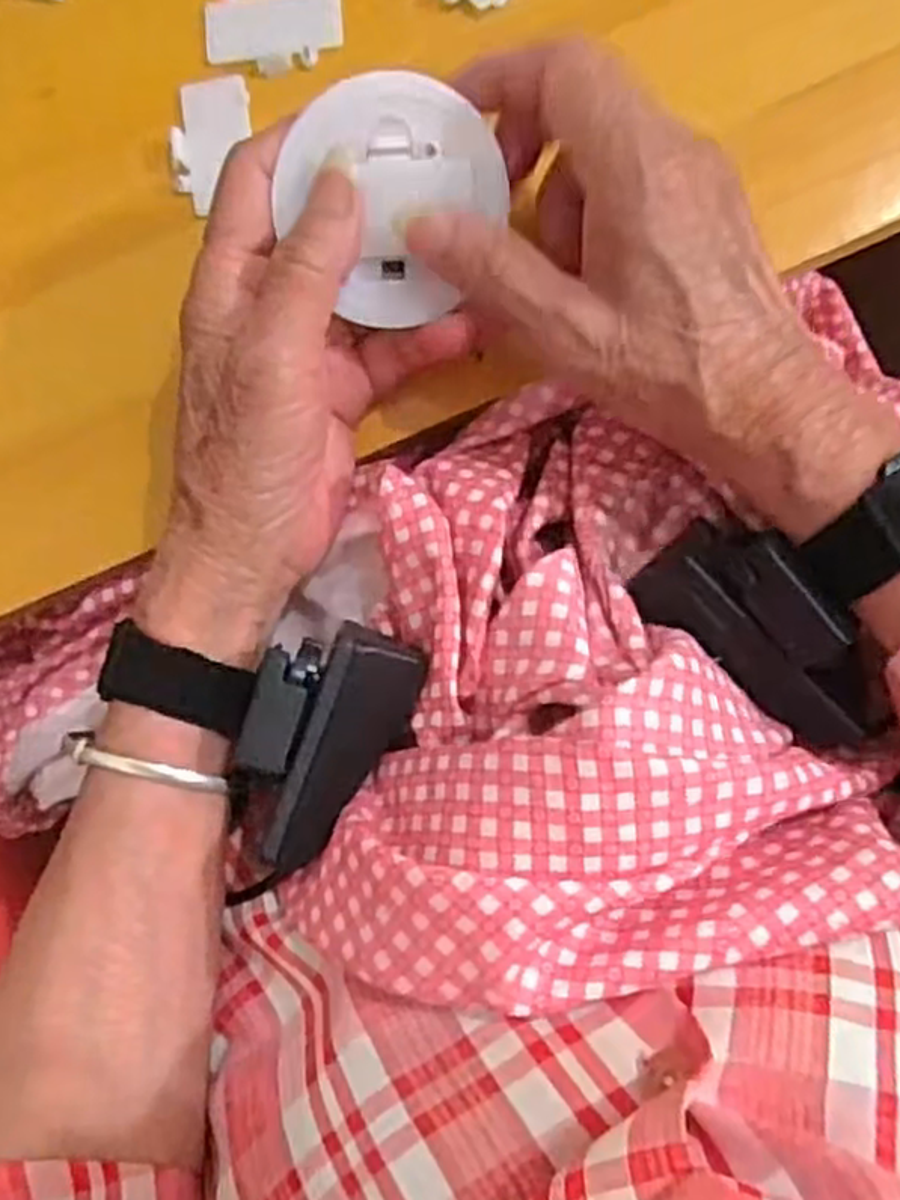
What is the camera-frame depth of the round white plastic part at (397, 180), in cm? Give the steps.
Opposite edges: (390, 69), (390, 331)
True span across the line of sight ≈ 7.7 cm
Span in pixels = 331 - 69 = 262 px
Focal length ≈ 1000 px
Depth = focal length × true span / span in pixels = 1000 × 7.7 / 262 = 29.4 cm
